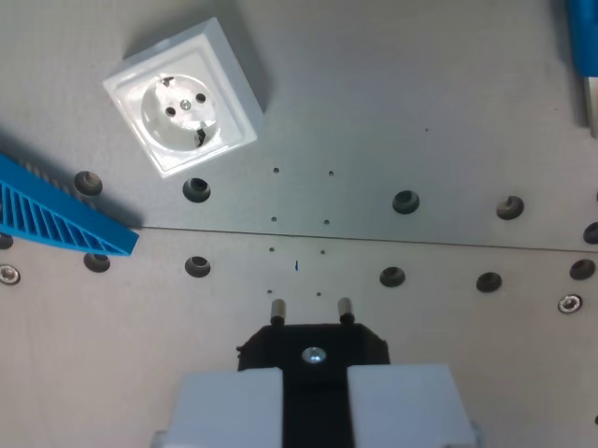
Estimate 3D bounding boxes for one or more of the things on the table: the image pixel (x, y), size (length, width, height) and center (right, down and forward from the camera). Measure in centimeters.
- white power socket: [187, 98]; [6.0, 6.0, 4.9]; [-5.8, -7.1, 31.0] cm

